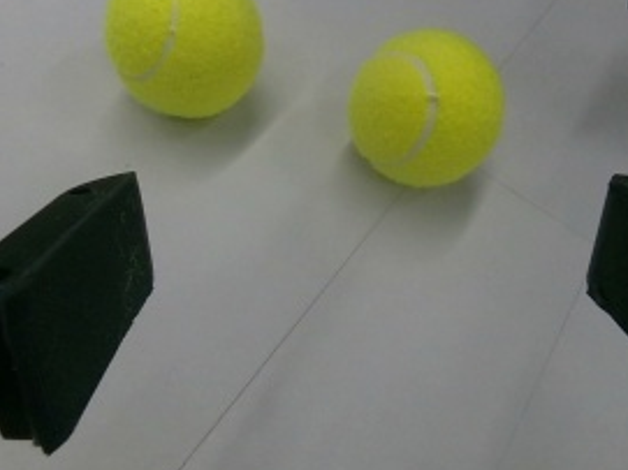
[request] How far does the spot at (432, 410) lie from the point of view of this shot?
a: 3.5 centimetres
b: 10.7 centimetres
c: 18.8 centimetres
d: 6.1 centimetres
[reply] c: 18.8 centimetres
[request] Does the camera see the spot at (399, 214) at a greater distance than the spot at (293, 10)?
a: No
b: Yes
[reply] a: No
[request] What's the camera depth reading for the spot at (56, 121)?
a: 35.9 centimetres
b: 15.2 centimetres
c: 23.3 centimetres
d: 55.3 centimetres
[reply] c: 23.3 centimetres
[request] How far back from the lens is the spot at (369, 376)?
a: 19.2 centimetres
b: 10.1 centimetres
[reply] a: 19.2 centimetres
[request] What distance separates the spot at (293, 244) from the camera?
a: 14.3 centimetres
b: 21.7 centimetres
c: 9.4 centimetres
[reply] b: 21.7 centimetres
[request] How distant is the spot at (432, 410) from the spot at (399, 214)?
a: 5.3 centimetres
b: 8.8 centimetres
c: 14.7 centimetres
d: 24.4 centimetres
[reply] b: 8.8 centimetres
[request] I'd like the distance from the camera to the spot at (293, 75).
a: 16.9 centimetres
b: 26.8 centimetres
[reply] b: 26.8 centimetres
[request] How far apart are the spot at (293, 10) and the spot at (56, 121) in real space, point to point?
a: 7.1 centimetres
b: 14.4 centimetres
c: 1.7 centimetres
d: 3.5 centimetres
[reply] b: 14.4 centimetres
